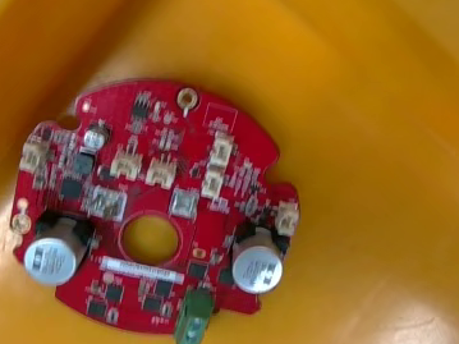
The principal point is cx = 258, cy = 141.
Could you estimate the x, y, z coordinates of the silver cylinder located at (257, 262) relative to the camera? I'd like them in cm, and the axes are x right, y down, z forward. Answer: (0.0, 3.7, 15.4)
